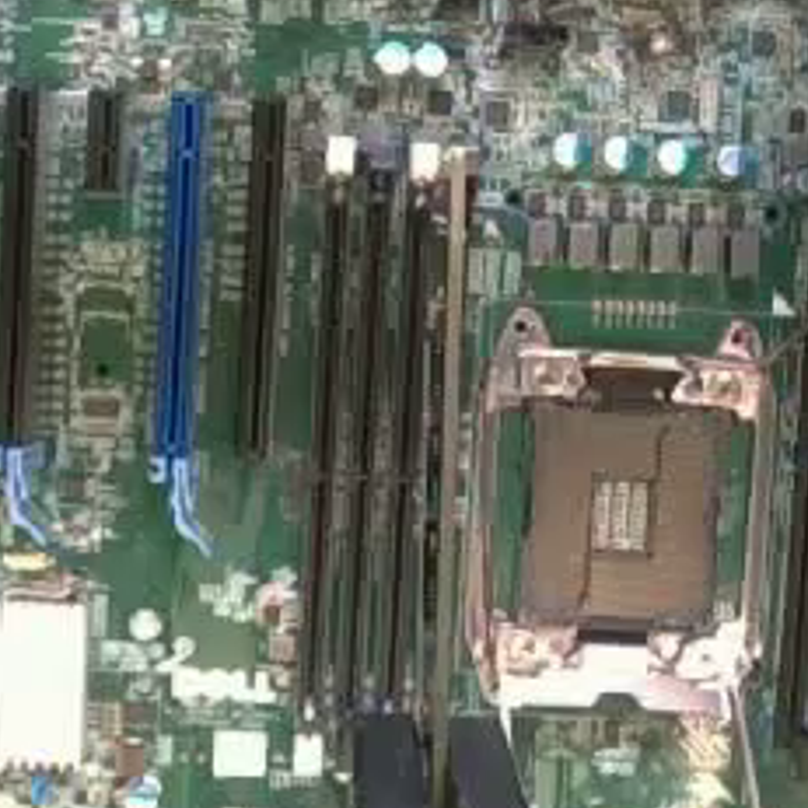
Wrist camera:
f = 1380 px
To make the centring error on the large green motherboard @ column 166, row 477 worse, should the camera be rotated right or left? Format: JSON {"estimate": "right"}
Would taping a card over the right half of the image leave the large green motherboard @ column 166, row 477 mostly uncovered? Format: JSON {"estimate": "yes"}
